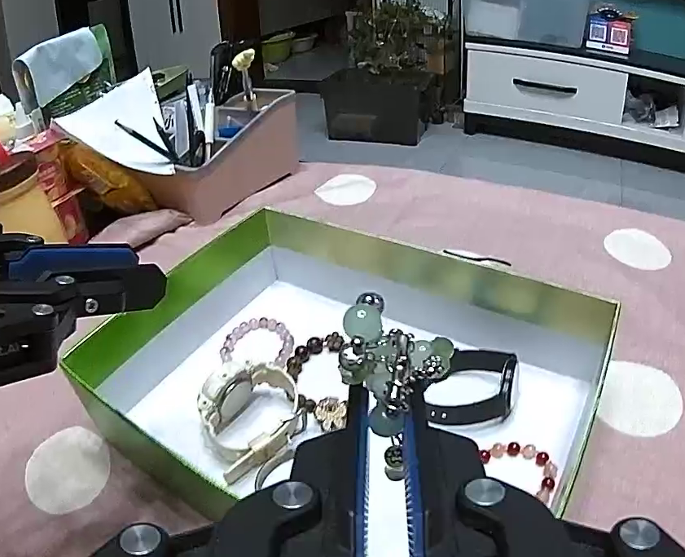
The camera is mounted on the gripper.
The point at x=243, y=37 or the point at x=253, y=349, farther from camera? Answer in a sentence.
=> Comparing how far the point at x=243, y=37 and the point at x=253, y=349 are from the camera, the farther is the point at x=243, y=37.
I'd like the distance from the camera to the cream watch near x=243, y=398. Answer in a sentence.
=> In this image, the depth of the cream watch near x=243, y=398 is roughly 0.316 metres.
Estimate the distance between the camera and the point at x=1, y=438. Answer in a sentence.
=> Seen from the camera, the point at x=1, y=438 lies at a depth of 0.306 metres.
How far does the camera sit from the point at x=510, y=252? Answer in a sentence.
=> The point at x=510, y=252 lies at roughly 0.455 metres from the camera.
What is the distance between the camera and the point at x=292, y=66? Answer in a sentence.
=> From where the picture was taken, the point at x=292, y=66 is about 3.083 metres away.
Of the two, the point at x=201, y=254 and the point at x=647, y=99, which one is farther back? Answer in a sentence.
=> Between the point at x=201, y=254 and the point at x=647, y=99, the one lying at greater depth is the point at x=647, y=99.
